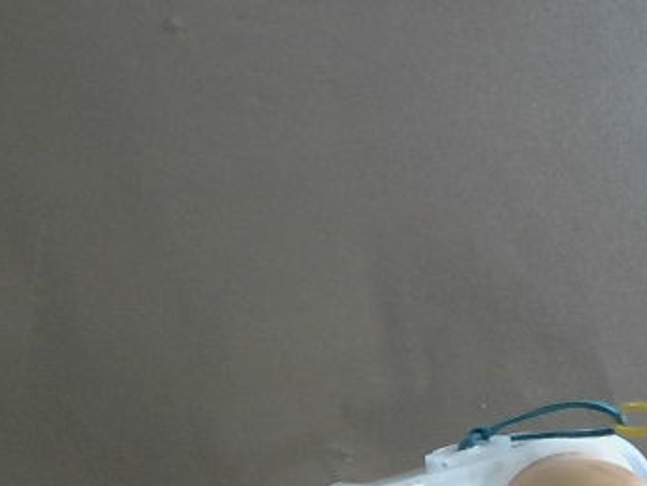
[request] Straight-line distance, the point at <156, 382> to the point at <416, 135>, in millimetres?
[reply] 103
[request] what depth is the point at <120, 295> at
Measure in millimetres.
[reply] 238
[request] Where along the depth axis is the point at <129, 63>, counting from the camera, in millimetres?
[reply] 249
